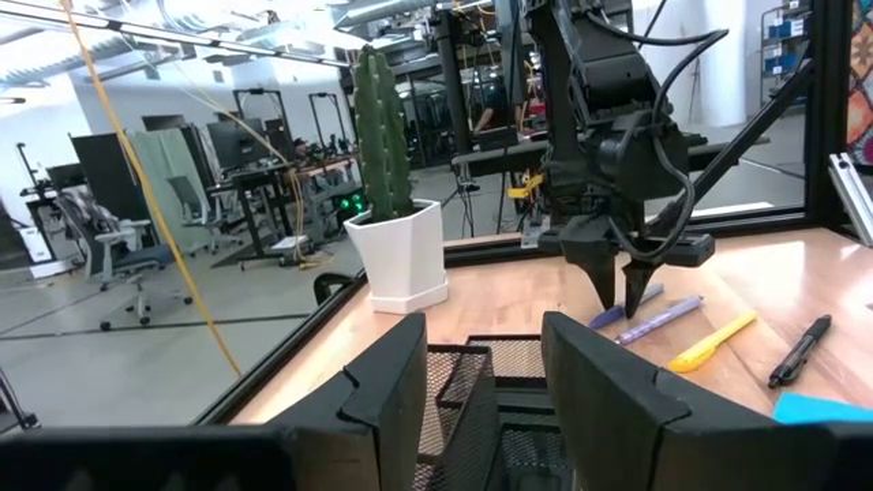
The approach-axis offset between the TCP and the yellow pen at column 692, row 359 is 0.247 m.
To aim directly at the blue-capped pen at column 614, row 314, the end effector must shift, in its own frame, down.
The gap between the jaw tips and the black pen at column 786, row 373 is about 0.377 m.
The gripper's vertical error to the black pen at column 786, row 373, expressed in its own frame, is 0.161 m down.
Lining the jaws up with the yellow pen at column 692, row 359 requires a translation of 0.219 m to the right and 0.175 m down.
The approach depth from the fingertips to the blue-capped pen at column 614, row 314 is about 0.360 m.
